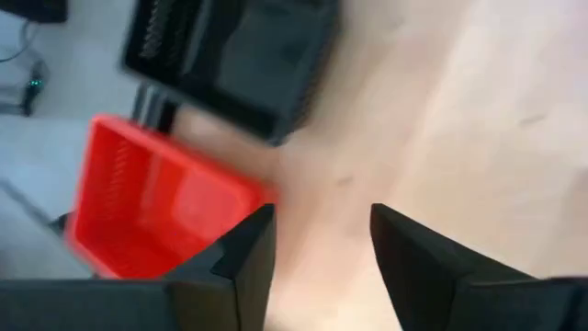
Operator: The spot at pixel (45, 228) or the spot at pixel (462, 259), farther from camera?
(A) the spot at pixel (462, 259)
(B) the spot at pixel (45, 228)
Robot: B
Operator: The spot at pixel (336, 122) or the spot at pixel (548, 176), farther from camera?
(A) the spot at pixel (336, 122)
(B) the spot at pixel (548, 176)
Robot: A
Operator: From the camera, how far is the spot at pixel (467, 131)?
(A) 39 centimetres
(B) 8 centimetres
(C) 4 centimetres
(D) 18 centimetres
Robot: D
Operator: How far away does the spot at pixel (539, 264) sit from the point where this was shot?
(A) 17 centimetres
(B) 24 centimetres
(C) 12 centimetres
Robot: A
